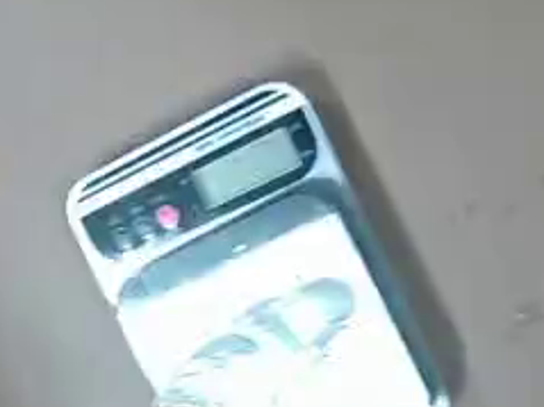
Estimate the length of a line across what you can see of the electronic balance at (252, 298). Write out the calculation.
Actual size: about 14.6 cm
Edge pixels: (133, 348), (381, 246)
Size in the image = sqrt((381 - 133)^2 + (348 - 246)^2) = 268 px
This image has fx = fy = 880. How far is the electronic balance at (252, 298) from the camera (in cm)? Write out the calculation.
Depth = focal length * actual size / size in the image = 880 * 14.6 / 268 = 47.9 cm
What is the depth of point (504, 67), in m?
0.434
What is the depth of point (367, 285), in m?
0.448
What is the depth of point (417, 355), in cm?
46.1
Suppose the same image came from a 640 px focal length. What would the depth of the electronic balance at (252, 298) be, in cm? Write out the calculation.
Depth = focal length * actual size / size in the image = 640 * 14.6 / 268 = 34.9 cm
